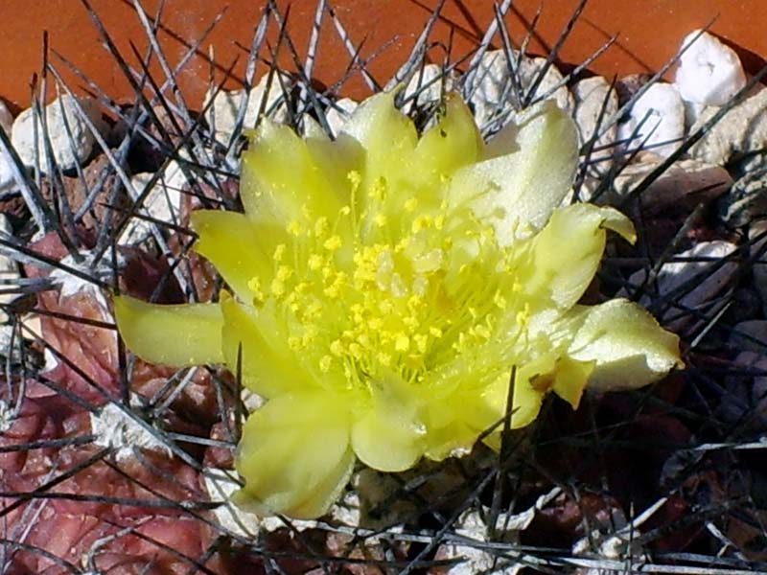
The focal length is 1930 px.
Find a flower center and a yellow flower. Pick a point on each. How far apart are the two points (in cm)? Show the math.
Flower center: at (391, 288), depth ~ 16.1 cm
Yellow flower: at (399, 297), depth ~ 16.0 cm
Gap across the image ~ 0.1 cm
Depth gap = 16.1 - 16.0 = 0.1 cm
Straight-line distance = sqrt(gap across the image**2 + depth gap**2) = sqrt(0.1**2 + 0.1**2) = 0.1 cm
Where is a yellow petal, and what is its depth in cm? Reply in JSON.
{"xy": [522, 172], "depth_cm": 16.2}
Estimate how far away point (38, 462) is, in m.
0.172
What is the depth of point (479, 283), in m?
0.164
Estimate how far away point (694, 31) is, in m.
0.224
